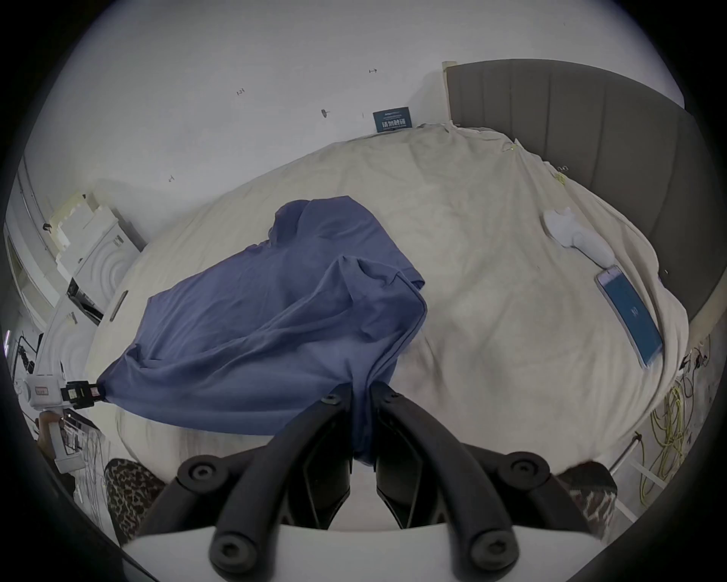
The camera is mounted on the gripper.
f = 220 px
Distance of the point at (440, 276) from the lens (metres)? 0.255 metres
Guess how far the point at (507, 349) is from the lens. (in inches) 7.1 inches
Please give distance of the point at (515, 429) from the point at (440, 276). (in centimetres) 19.2 centimetres
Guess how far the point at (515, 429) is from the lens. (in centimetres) 13.7 centimetres
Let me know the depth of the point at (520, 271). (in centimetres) 22.3 centimetres
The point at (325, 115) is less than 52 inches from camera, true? yes
